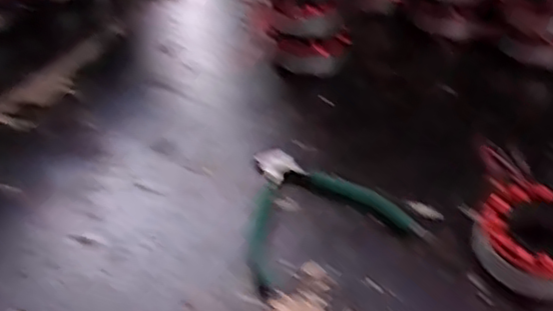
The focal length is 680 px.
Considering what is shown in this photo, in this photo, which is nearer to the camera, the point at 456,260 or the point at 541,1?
the point at 456,260

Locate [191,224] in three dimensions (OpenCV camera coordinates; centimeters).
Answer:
(-6.8, 5.6, 54.7)

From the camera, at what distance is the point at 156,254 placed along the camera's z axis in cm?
52.8

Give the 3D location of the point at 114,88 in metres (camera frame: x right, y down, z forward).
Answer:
(-0.181, -0.075, 0.764)

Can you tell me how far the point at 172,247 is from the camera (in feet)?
1.750

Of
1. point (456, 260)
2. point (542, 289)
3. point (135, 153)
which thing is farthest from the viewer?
point (135, 153)

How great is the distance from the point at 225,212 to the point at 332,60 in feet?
0.722

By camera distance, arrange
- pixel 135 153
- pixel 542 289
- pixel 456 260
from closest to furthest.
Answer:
pixel 542 289 < pixel 456 260 < pixel 135 153

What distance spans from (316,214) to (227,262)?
8.2 cm

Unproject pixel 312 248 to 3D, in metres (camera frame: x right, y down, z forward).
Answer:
(0.027, 0.072, 0.519)

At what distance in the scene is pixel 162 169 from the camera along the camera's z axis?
611 millimetres

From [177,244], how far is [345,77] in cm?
25.9

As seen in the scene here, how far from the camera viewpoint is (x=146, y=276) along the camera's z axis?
1.692 ft

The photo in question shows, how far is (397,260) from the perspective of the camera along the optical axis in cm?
51.3

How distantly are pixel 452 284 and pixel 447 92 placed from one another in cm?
22.6

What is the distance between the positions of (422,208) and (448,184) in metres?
0.031

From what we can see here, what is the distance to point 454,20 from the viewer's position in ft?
2.330

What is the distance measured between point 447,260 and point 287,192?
140 millimetres

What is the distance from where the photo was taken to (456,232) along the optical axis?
0.522 meters

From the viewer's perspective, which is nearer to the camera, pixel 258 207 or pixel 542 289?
pixel 542 289

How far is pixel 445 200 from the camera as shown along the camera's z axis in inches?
21.34

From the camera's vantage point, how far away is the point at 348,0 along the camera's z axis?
76.5 centimetres

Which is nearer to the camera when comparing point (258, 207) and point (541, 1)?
point (258, 207)
